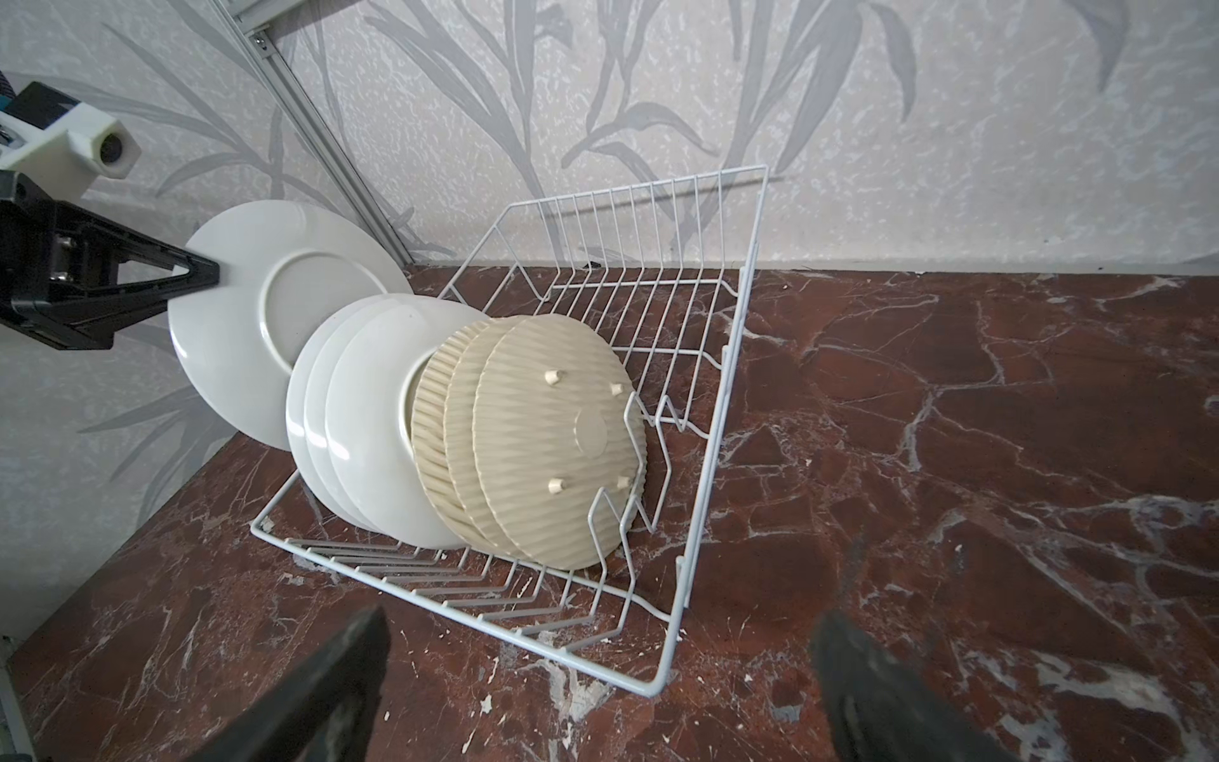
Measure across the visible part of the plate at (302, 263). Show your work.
Actual size ≈ 16.9 cm
Opposite edges: (200, 395), (338, 215)
Size in the image = sqrt((338 - 200)^2 + (395 - 215)^2) = 227 px
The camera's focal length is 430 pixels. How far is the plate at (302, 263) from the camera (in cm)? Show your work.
Depth = focal length * actual size / size in the image = 430 * 16.9 / 227 = 32.0 cm
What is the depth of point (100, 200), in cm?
56.0
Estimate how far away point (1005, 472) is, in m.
0.304
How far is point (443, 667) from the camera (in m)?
0.336
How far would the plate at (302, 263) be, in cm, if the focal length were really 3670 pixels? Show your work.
Depth = focal length * actual size / size in the image = 3670 * 16.9 / 227 = 273.2 cm
